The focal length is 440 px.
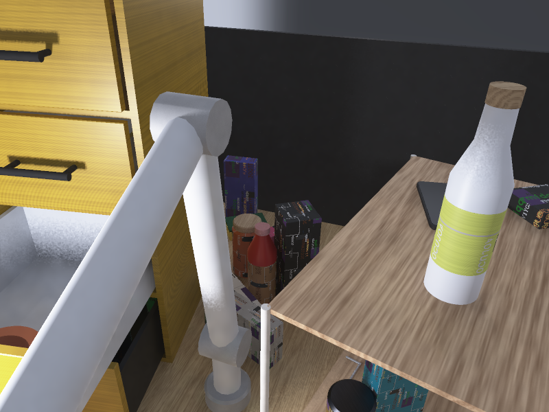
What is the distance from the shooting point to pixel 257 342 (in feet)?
2.520

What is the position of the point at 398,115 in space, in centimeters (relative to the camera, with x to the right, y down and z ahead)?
(34.6, -25.4, 122.1)

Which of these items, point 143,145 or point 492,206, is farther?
point 143,145

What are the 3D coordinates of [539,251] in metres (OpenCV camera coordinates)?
(0.345, 0.059, 0.570)

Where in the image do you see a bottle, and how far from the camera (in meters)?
[262,264], 0.859 meters

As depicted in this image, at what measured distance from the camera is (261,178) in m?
1.469

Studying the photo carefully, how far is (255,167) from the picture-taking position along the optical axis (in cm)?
114.5

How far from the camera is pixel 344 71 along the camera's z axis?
47.82 inches

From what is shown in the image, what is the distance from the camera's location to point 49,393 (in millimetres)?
259

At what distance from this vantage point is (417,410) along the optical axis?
646 mm

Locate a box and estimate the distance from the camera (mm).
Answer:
(532, 204), 625 mm

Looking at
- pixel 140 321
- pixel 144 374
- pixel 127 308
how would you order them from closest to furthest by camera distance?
pixel 127 308
pixel 144 374
pixel 140 321

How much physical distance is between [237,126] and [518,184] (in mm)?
879

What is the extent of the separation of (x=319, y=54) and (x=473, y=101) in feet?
1.404

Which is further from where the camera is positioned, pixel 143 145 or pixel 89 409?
pixel 89 409

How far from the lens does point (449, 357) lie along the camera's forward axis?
16.35 inches

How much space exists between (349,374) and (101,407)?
1.333ft

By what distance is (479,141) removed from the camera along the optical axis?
411mm

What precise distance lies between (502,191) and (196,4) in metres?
0.582
